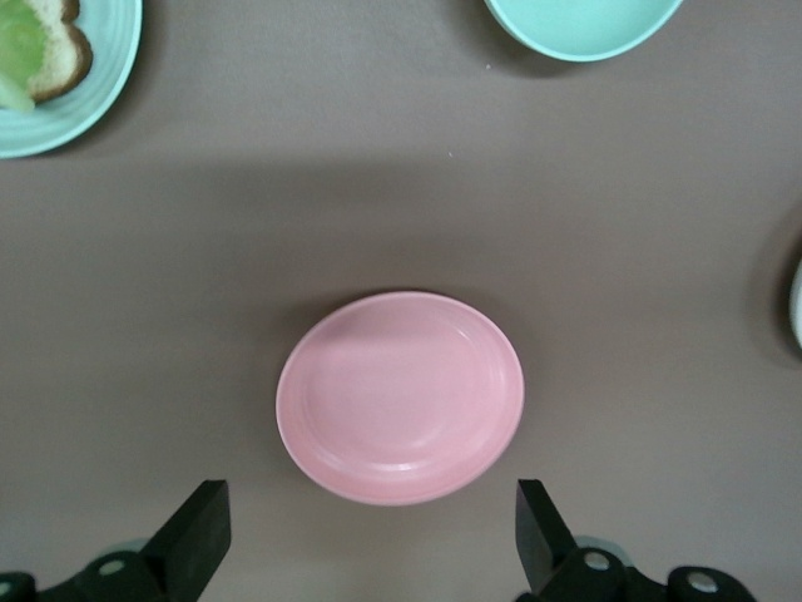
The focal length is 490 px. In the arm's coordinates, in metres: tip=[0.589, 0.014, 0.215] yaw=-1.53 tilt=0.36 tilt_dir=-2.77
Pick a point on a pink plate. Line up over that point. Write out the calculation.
Pink plate: at (399, 396)
Going straight down, the gripper lands at: (354, 270)
Gap right in the image ≈ 0.029 m
Gap up in the image ≈ -0.113 m
Image right, in the arm's axes = (cos(yaw), sin(yaw)) = (cos(-1.53), sin(-1.53)) = (0.041, -0.999)
Image up, in the arm's axes = (-sin(yaw), cos(yaw)) = (0.999, 0.041)
Move = gap right × image right + gap up × image up = 0.029 × (0.041, -0.999) + (-0.113) × (0.999, 0.041) = (-0.112, -0.034) m
Target = tip + move = (0.589, 0.014) + (-0.112, -0.034) = (0.477, -0.020) m
Length of the move = √((-0.112)² + (-0.034)²) = 0.117 m
Lined up already (within 0.02 m)? 0.117 ≥ 0.02, so no
